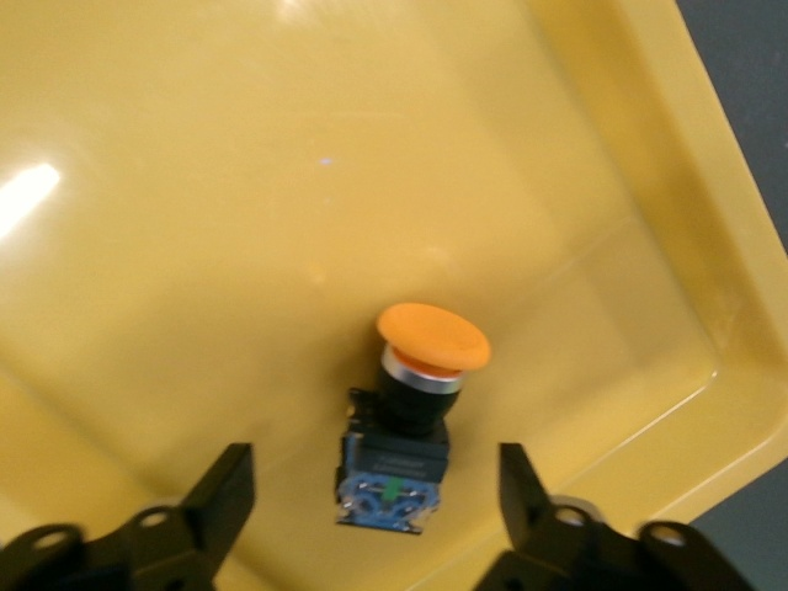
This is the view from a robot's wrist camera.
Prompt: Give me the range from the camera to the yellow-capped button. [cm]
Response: 15.5

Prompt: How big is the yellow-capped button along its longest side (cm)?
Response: 3.9

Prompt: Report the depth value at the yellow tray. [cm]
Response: 15.7

